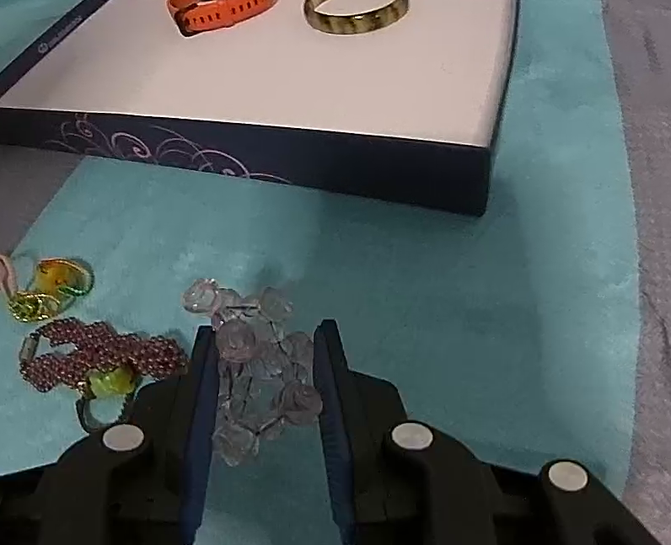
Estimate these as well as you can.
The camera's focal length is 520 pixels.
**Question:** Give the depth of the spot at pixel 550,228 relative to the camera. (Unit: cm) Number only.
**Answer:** 16.9

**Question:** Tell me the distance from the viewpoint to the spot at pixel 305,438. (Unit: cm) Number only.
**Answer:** 14.2

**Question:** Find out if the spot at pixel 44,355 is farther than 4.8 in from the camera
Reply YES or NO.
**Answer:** YES

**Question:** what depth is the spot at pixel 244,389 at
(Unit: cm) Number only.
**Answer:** 12.9

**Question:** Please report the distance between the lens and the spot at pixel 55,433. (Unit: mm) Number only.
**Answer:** 151

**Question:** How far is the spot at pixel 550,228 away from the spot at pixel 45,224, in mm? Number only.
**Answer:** 216

